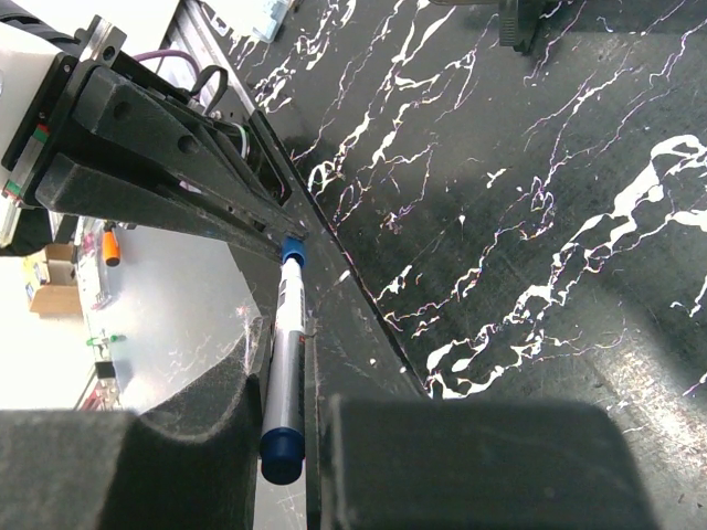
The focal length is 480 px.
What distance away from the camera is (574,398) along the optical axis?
0.278 m

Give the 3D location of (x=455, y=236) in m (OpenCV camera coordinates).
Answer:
(0.070, -0.020, 0.340)

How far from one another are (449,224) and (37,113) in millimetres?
257

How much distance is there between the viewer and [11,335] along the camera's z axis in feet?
7.041

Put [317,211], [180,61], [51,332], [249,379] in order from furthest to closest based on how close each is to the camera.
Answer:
[51,332]
[180,61]
[317,211]
[249,379]

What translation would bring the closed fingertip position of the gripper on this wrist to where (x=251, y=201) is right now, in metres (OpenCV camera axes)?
(-0.029, -0.049, 0.078)

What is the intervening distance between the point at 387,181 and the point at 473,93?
90 mm

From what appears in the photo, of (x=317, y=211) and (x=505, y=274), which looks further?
(x=317, y=211)

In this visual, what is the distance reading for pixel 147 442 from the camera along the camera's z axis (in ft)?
0.117

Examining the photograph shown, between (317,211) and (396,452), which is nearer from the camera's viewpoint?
(396,452)

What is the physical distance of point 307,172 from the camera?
454 mm

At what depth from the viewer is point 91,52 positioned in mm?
171

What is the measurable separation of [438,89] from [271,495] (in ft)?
1.071

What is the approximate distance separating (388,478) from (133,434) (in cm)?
1.8

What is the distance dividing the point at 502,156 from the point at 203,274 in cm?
38.7

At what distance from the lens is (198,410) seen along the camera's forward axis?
0.245 ft

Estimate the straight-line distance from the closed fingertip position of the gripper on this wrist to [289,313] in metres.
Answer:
0.009

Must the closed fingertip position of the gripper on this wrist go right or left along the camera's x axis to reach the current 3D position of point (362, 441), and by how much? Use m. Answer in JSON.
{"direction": "right", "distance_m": 0.020}

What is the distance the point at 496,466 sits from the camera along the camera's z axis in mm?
32

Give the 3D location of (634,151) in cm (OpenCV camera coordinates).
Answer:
(15.1, -6.1, 26.9)

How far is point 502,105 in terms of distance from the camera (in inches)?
12.78

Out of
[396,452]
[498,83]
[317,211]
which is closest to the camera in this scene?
[396,452]

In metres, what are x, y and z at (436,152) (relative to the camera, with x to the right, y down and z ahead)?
(0.060, -0.082, 0.357)

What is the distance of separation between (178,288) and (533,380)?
1.545ft

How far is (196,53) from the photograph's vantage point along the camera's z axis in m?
0.636

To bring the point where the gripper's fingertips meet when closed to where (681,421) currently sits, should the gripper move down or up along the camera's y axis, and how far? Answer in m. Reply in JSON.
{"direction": "down", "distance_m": 0.058}

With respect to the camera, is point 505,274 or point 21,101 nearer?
point 21,101
